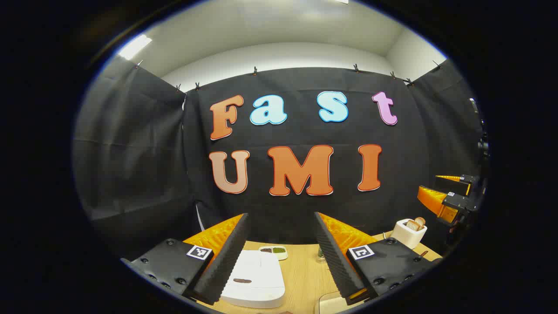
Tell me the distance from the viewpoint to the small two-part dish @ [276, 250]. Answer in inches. The camera is 25.7in from the small two-part dish @ [276, 250].
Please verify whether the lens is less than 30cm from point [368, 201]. No
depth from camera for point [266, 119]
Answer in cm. About 79.6cm from the camera.
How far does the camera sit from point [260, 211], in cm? 80.1cm, roughly.
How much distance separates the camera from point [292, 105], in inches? Looks like 29.9in.
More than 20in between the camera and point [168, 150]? Yes
